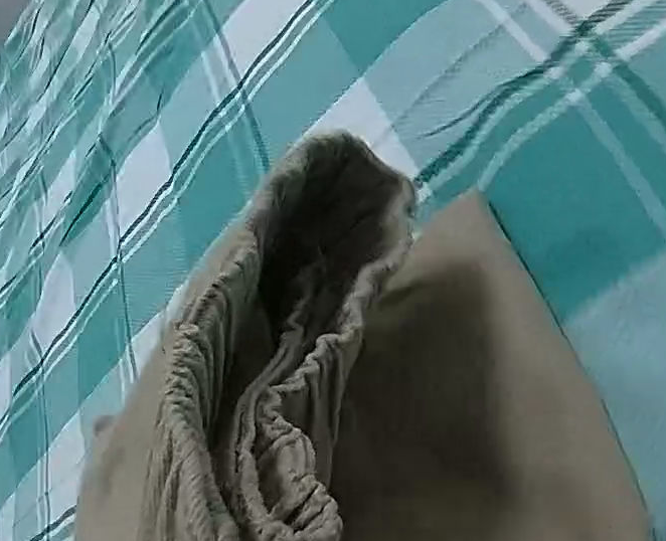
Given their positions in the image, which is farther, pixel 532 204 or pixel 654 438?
pixel 532 204

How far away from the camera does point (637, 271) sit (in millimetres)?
187

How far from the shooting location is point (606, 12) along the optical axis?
0.219 meters

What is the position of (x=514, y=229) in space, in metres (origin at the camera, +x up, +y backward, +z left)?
(0.018, -0.227, -0.068)

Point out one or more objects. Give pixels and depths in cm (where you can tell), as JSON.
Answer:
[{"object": "pants", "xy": [271, 443]}, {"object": "cover", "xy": [641, 40], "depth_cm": 20.4}]

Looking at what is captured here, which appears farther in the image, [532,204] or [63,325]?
[63,325]

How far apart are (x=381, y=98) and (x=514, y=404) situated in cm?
17.4

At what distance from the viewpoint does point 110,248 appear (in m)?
0.507

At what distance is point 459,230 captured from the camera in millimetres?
237

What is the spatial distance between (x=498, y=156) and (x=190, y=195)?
24.8 centimetres

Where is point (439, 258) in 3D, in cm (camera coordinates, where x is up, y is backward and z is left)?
(0.6, -23.7, -4.1)

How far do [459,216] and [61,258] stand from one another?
0.469 m

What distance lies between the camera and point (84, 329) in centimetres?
51.1

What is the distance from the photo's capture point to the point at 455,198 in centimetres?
24.9

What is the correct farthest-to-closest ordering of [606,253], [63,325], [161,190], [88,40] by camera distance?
[88,40] > [63,325] > [161,190] > [606,253]

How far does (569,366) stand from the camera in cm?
19.1

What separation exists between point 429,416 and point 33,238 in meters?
0.612

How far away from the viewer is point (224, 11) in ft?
1.518
